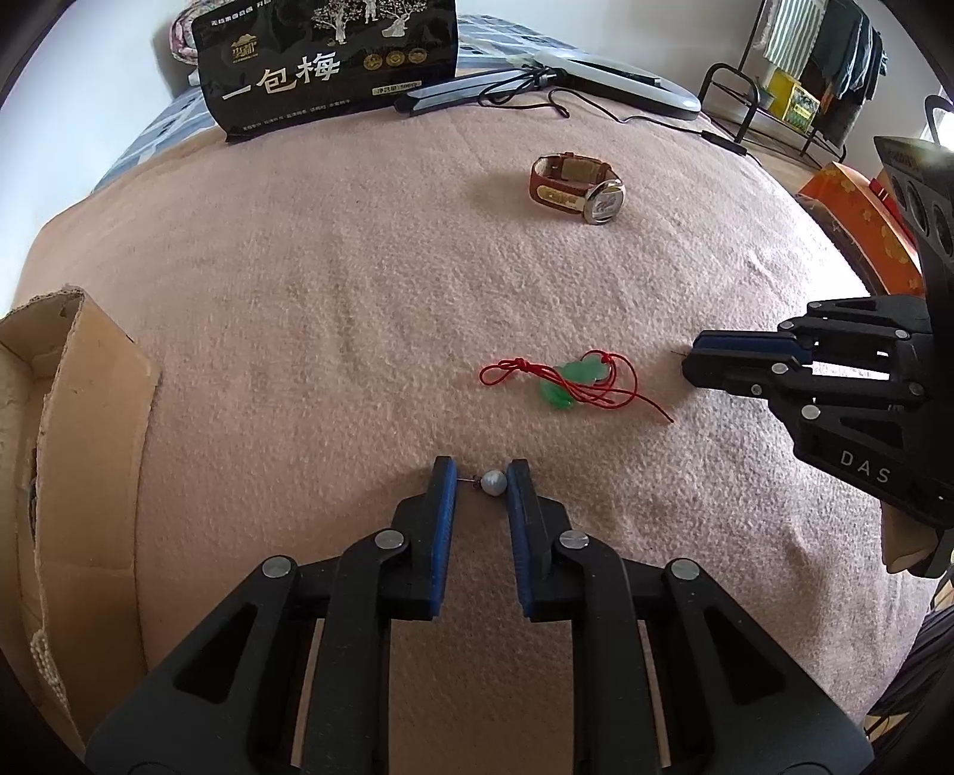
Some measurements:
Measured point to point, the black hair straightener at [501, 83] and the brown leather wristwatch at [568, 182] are 17 cm apart.
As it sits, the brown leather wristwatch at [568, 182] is 2 cm tall.
